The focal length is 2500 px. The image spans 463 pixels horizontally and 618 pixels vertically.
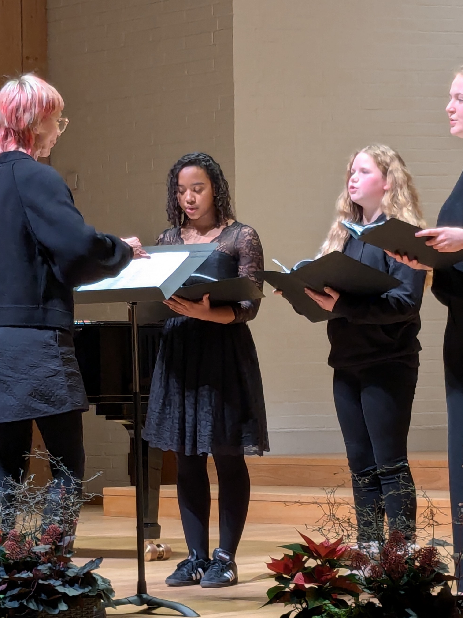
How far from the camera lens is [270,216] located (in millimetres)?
14891

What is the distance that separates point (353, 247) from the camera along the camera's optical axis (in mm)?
8187

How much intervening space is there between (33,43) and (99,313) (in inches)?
73.8

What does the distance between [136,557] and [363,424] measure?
7.79 ft

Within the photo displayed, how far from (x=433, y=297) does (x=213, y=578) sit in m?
7.54

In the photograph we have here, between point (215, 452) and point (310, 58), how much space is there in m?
7.14

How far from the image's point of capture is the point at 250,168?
14.8m

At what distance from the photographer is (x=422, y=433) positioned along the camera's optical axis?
15.1 metres

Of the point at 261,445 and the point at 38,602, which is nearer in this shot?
the point at 38,602

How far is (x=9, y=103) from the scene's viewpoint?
6.77 m

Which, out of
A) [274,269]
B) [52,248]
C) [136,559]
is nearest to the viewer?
[52,248]

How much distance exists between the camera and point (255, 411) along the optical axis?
26.7ft

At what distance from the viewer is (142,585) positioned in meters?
7.36

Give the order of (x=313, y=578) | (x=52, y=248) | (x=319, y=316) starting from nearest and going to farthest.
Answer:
1. (x=313, y=578)
2. (x=52, y=248)
3. (x=319, y=316)

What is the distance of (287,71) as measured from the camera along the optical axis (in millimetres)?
14854

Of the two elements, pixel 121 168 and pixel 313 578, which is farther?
pixel 121 168

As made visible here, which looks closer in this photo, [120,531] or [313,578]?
[313,578]

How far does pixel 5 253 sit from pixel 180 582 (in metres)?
1.98

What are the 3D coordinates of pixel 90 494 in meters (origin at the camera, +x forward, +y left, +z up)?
(6.26, 0.35, -0.47)

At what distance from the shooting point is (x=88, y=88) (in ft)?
52.9

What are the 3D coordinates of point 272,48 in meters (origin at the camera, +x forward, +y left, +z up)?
(14.82, -0.24, 1.54)

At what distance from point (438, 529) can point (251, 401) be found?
3159 mm

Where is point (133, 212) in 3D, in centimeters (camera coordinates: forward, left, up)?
(1570, 62, 61)
